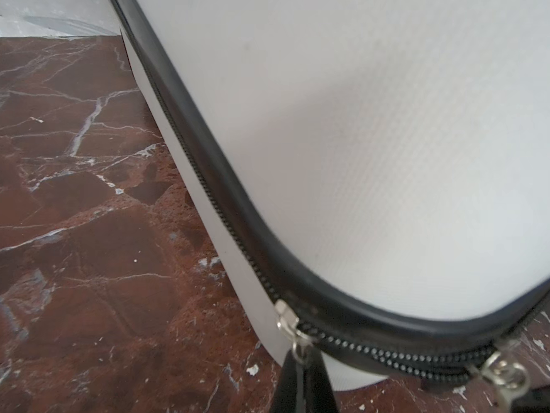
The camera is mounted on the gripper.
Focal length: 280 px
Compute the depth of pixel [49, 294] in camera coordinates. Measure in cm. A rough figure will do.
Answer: 18 centimetres
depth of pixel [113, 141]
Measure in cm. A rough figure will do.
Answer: 26 centimetres
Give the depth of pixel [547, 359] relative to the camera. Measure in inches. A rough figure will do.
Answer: 7 inches
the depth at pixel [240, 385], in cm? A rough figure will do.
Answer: 16 centimetres
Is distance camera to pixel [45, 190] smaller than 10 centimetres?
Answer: No
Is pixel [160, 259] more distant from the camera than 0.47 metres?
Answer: No
